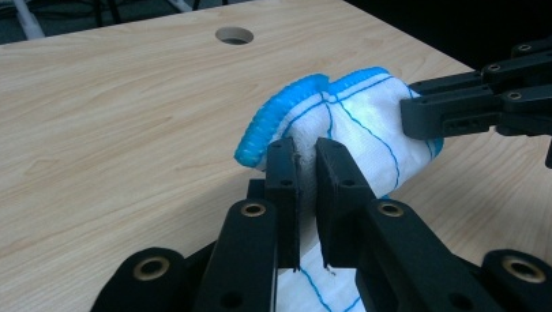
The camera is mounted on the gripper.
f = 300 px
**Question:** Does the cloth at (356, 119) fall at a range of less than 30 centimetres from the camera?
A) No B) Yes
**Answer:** B)

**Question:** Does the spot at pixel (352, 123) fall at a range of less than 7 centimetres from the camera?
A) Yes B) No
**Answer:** B)

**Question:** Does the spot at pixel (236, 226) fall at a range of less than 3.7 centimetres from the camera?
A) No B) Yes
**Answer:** A)

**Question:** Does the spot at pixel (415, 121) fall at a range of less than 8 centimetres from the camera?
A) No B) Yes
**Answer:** A)

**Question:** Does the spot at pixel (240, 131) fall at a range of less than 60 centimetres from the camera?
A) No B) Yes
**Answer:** B)

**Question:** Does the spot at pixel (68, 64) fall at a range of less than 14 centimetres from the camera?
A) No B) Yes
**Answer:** A)

